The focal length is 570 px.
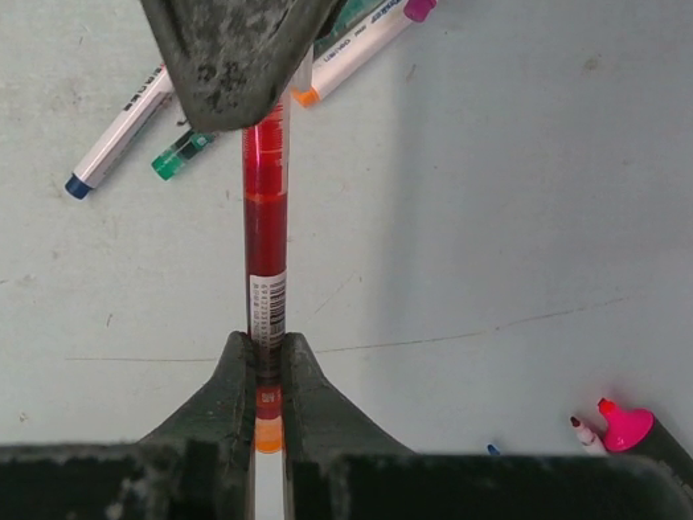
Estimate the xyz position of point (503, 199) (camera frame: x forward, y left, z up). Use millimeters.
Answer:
(262, -68, 27)

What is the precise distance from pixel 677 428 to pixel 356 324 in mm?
186

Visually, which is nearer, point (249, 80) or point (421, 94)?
point (249, 80)

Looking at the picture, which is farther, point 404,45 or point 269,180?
point 404,45

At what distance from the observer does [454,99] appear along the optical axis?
24.6cm

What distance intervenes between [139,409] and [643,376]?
0.249 metres

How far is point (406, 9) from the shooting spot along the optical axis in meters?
0.213

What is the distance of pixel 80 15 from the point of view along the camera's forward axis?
8.07 inches

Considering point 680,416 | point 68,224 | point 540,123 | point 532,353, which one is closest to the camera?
point 68,224

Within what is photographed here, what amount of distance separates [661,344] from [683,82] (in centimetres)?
12.4

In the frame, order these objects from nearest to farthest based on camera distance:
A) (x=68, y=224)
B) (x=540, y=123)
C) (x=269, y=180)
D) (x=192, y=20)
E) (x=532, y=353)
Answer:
(x=192, y=20)
(x=269, y=180)
(x=68, y=224)
(x=540, y=123)
(x=532, y=353)

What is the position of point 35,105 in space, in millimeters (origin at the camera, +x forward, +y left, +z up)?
(209, 121, 61)

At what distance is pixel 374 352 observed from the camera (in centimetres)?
26.9

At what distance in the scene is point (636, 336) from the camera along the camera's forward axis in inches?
11.70

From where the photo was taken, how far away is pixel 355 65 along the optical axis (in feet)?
0.734

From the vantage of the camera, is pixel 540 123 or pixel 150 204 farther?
pixel 540 123

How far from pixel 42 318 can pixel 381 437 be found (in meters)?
0.200

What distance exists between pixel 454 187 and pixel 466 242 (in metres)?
0.026

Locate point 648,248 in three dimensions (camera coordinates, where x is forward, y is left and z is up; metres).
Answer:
(0.285, -0.139, 0.005)

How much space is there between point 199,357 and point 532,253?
0.521 ft

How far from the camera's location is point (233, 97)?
0.272 ft

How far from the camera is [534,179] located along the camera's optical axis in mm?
263

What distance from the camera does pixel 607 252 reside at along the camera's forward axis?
281mm
